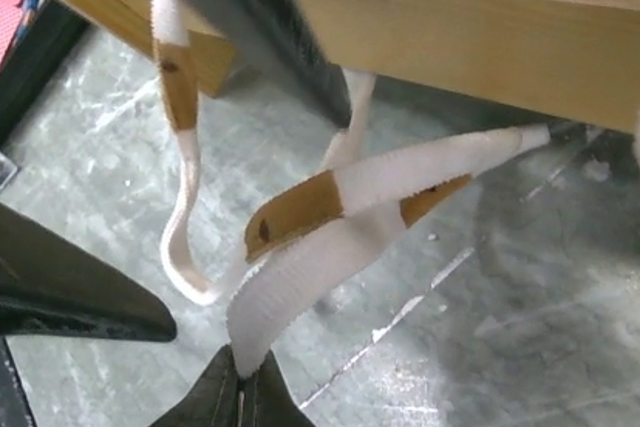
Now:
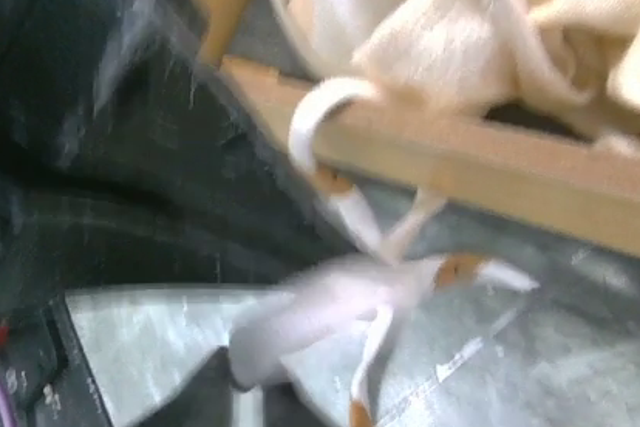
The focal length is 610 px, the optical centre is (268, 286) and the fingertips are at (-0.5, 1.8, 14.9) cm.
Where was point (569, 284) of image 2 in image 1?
[520, 227]
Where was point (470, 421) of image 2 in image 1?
[410, 391]
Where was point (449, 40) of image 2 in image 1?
out of view
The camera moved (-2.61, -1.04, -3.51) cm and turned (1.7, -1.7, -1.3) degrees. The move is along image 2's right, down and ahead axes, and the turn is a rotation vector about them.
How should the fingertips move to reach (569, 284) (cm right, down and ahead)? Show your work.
Match in image 1: (520, 227)
Lens distortion: small
With the camera's turn undone = (520, 227) rotated by (-1.7, 1.7, 1.3) degrees = (542, 251)
Disparity in y = 251 - 284 = -33 px
Pixels from centre = 251 - 286 = -35 px
Depth = (focal length * move down - pixels from centre * move ahead) / disparity = (610 * (-1.04) - (-35) * (-3.51)) / (-33) = (-634.4 - 122.85) / (-33) = -757.25 / (-33) = 22.9 cm
Right of the camera = (x - centre x) * depth / focal length = (569 - 268) * 22.9 / 610 = 11.3 cm
Down from the camera = (y - centre y) * depth / focal length = (284 - 286) * 22.9 / 610 = -0.1 cm
Offset = (right, down, depth) - fingertips = (11.3, -0.1, 22.9) - (-0.5, 1.8, 14.9) = (11.8, -1.9, 8.0) cm
Between the fingers? no
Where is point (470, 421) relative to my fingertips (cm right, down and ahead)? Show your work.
Match in image 1: (410, 391)
Lens distortion: small
With the camera's turn undone = (410, 391) rotated by (-1.7, 1.7, 1.3) degrees = (427, 414)
Disparity in x = 427 - 470 = -43 px
Pixels from centre = 427 - 268 = 159 px
Depth = (focal length * move right - pixels from centre * move ahead) / disparity = (610 * (-2.61) - 159 * (-3.51)) / (-43) = (-1592.1 - (-558.09)) / (-43) = -1034.01 / (-43) = 24.0 cm
Right of the camera = (x - centre x) * depth / focal length = (470 - 268) * 24.0 / 610 = 7.9 cm
Down from the camera = (y - centre y) * depth / focal length = (421 - 286) * 24.0 / 610 = 5.3 cm
Offset = (right, down, depth) - fingertips = (7.9, 5.3, 24.0) - (-0.5, 1.8, 14.9) = (8.4, 3.5, 9.1) cm
Between the fingers? no
